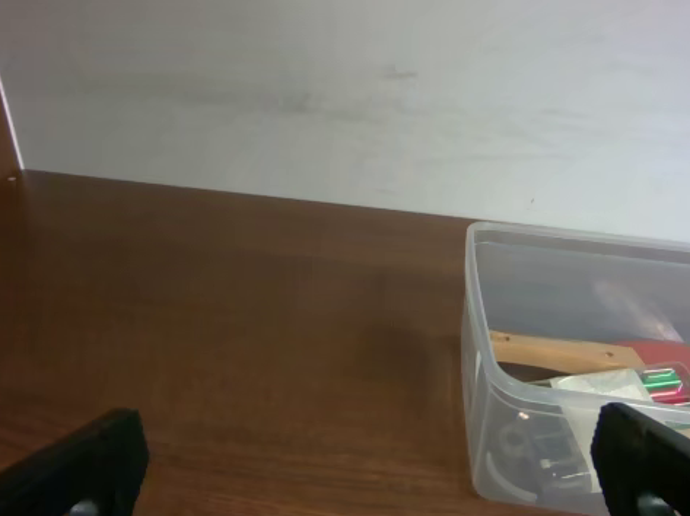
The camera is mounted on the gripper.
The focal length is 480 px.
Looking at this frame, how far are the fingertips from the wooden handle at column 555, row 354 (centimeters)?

Around 29.1cm.

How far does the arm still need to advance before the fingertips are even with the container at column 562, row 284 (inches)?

Around 10.3in.

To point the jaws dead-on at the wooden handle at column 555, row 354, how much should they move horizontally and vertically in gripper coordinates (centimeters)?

Right by 13.5cm / down by 14.3cm.

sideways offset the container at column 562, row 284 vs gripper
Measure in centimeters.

Right by 15.1cm.

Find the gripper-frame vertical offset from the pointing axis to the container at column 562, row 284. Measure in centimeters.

Down by 11.0cm.

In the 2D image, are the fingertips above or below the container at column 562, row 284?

Below.

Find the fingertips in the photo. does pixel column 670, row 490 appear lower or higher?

Lower.

